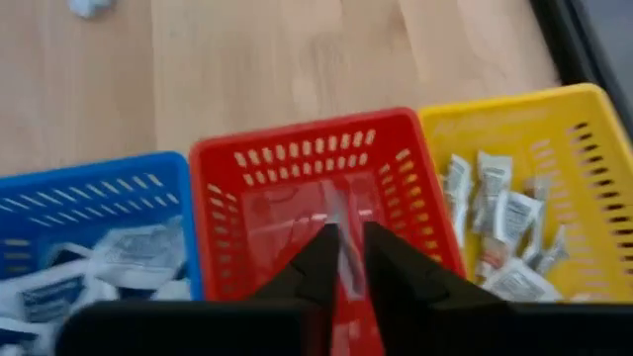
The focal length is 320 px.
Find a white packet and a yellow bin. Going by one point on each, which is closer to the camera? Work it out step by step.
White packet: at (136, 260), depth ≈ 17.2 cm
Yellow bin: at (552, 128), depth ≈ 19.7 cm
Comparison: 17.2 < 19.7
Closer to the camera: white packet
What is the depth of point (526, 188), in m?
0.211
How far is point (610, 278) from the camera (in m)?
0.180
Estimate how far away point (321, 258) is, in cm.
7.5
